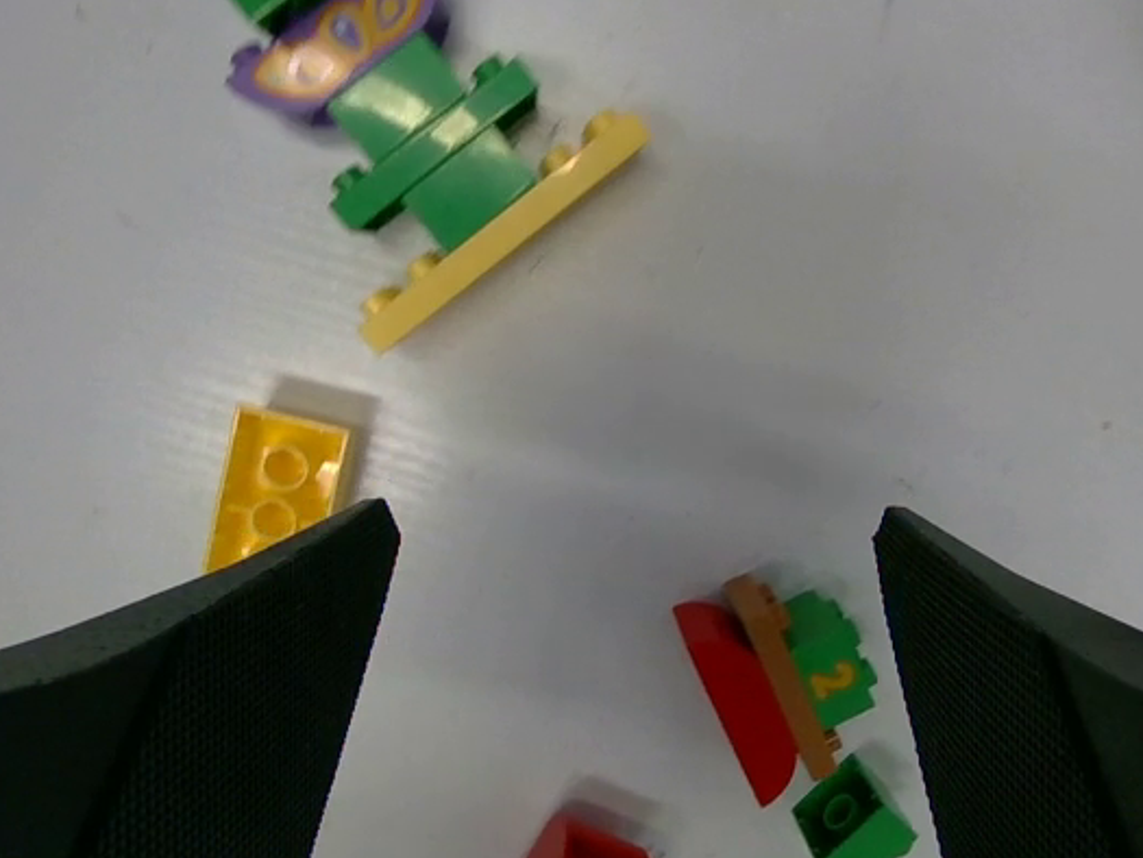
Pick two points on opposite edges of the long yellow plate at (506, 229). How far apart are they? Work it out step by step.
Real span ≈ 9.5 cm
Opposite edges: (367, 340), (638, 118)
Apparent span = √((638 − 367)² + (340 − 118)²) = 350 px
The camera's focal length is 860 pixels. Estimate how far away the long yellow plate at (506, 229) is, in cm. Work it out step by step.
Depth = focal length × real span / apparent span = 860 × 9.5 / 350 = 23.3 cm
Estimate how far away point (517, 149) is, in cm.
25.6
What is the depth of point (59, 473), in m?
0.26
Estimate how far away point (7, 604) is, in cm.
26.1
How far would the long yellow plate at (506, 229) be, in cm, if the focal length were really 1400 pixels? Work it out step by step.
Depth = focal length × real span / apparent span = 1400 × 9.5 / 350 = 38.0 cm
